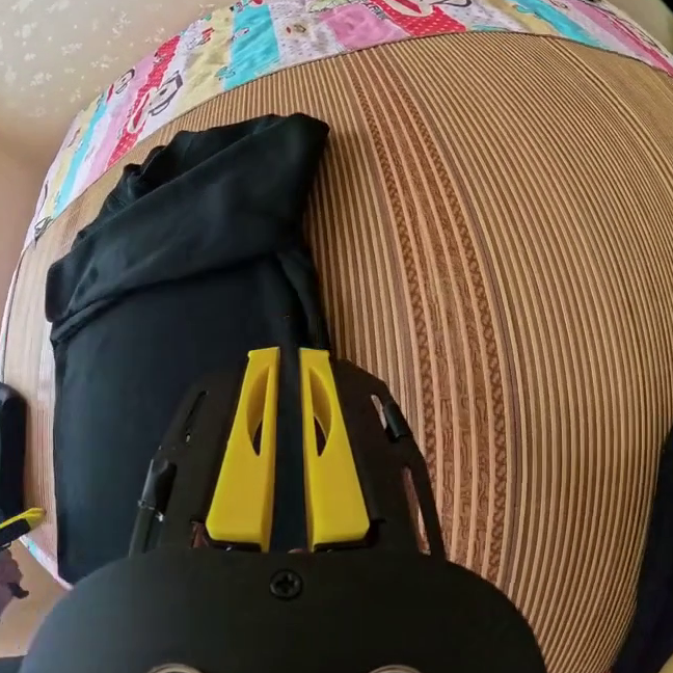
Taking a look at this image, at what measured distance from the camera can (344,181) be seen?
11.96 inches

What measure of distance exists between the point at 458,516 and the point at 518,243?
0.24 meters

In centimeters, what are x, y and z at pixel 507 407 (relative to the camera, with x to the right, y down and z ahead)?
(13.9, 5.3, 21.3)

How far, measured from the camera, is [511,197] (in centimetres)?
24.9

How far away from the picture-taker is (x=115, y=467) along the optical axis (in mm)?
282

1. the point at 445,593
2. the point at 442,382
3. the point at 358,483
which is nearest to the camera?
the point at 445,593

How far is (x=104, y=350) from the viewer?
0.33 m

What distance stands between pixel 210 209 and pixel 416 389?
29.1 cm

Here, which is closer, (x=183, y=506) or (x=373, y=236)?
(x=183, y=506)

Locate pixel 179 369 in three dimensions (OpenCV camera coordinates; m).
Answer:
(-0.173, 0.035, 0.289)

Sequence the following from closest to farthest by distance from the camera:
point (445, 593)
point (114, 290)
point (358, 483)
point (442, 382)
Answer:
point (445, 593), point (358, 483), point (442, 382), point (114, 290)

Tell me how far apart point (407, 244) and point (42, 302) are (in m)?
0.81

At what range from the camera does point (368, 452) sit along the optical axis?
7.7cm

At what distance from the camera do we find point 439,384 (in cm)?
23.2

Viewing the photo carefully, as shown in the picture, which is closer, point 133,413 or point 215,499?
point 215,499

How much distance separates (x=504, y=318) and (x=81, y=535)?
0.62m

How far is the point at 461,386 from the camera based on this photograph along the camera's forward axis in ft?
0.74

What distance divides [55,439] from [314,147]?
2.021ft

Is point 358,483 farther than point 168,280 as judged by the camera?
No

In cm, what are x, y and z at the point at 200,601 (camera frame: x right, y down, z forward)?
(-2.2, 4.7, 3.4)

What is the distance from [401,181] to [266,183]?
0.14 meters

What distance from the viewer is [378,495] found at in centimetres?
6.6

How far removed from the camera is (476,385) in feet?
0.73
